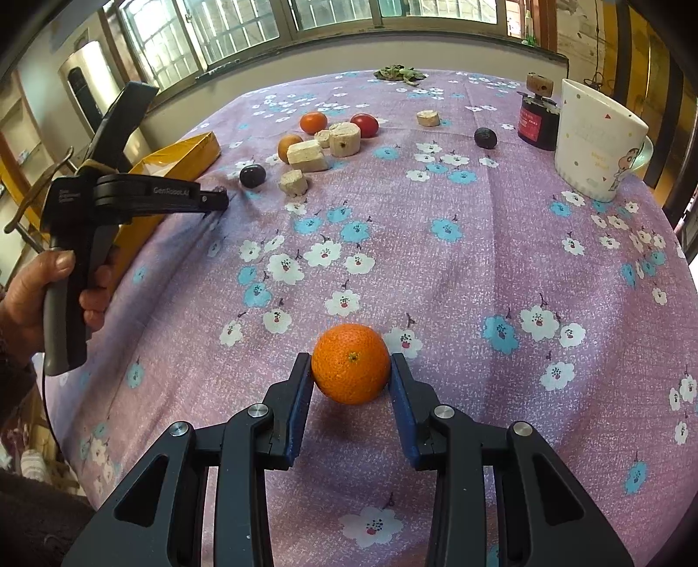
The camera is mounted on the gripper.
What's the camera's distance to the counter at (436, 271) in centimetres? Return JSON.
=> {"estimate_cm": 15.8}
Does the camera see the spot at (335, 94) from a shorter distance than the spot at (520, 384)? Return JSON.
=> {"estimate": false}
Any idea how far the counter at (436, 271) is from the spot at (295, 256) in centimetres? Return JSON.
=> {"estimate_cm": 9.6}
The round orange mandarin at (351, 370) — depth in centimetres? Return JSON.
=> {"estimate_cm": 10.0}
Assess if the spot at (355, 167) is at a larger distance from the camera than the spot at (399, 241). Return JSON.
=> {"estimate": true}
Tell me how far it is between the spot at (347, 501) and the round orange mandarin at (351, 370). Report lengths in centimetres. Return JSON.
=> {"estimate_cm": 6.3}
What is the depth value of the spot at (241, 134) in centimetres? Return JSON.
=> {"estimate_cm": 38.2}
the depth at the spot at (295, 256) in centimetres? Return JSON.
=> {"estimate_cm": 18.6}
